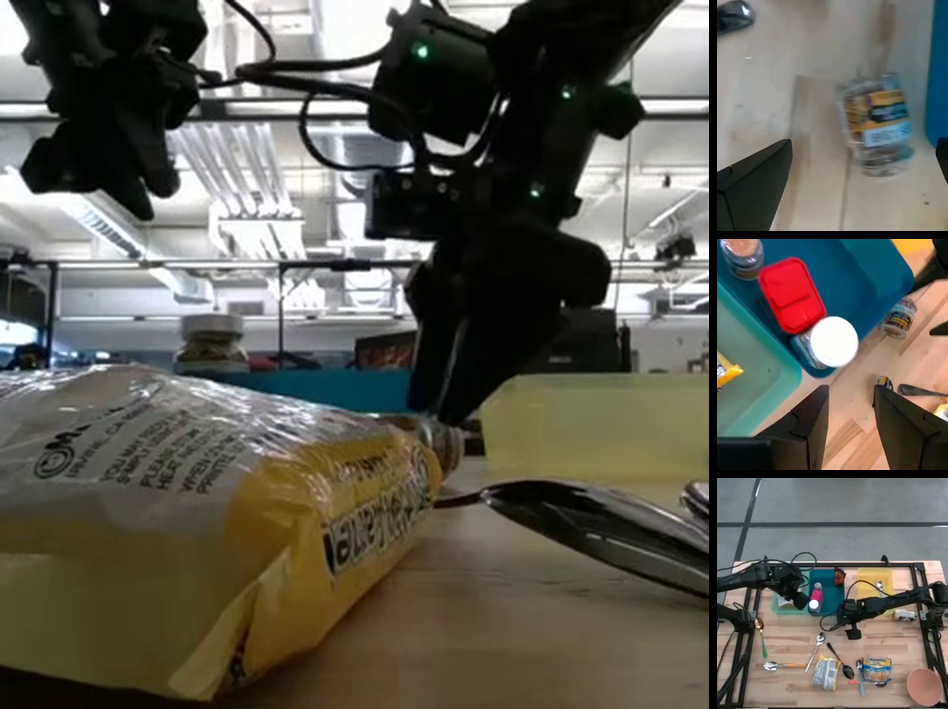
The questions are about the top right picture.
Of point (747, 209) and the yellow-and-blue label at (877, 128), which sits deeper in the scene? The yellow-and-blue label at (877, 128)
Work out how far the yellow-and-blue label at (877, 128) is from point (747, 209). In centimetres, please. Approx. 6.8 cm
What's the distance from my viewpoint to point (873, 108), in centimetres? Approx. 11.0 cm
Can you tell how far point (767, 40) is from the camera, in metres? Approx. 0.148 m
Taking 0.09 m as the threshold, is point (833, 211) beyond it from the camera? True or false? True
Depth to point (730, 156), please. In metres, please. Approx. 0.143 m
